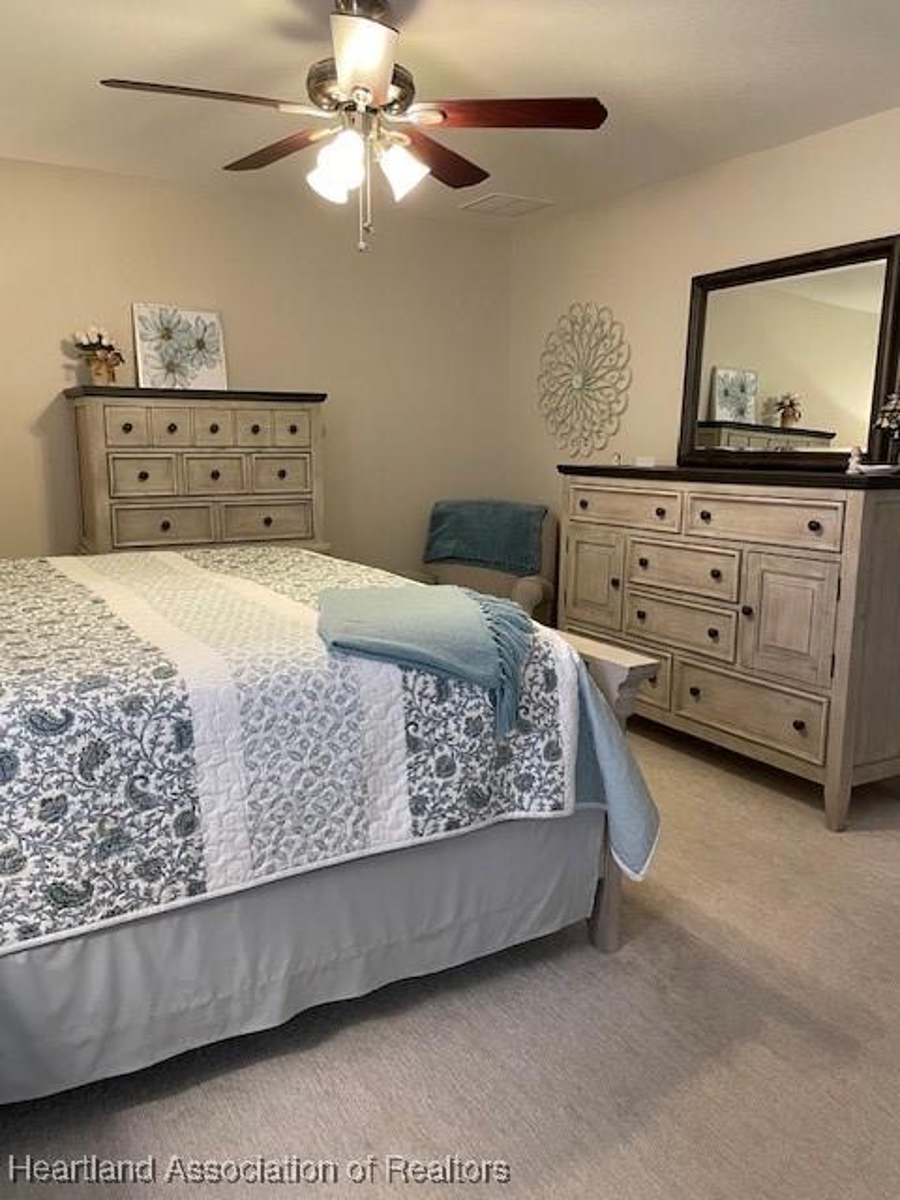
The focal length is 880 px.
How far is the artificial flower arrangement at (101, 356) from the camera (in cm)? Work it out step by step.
Opposite edges: (84, 330), (114, 383)
Actual size ≈ 27.1 cm
Apparent size = √((114 − 84)² + (383 − 330)²) = 61 px
Distance from the camera = focal length × actual size ÷ apparent size = 880 × 27.1 ÷ 61 = 391.0 cm
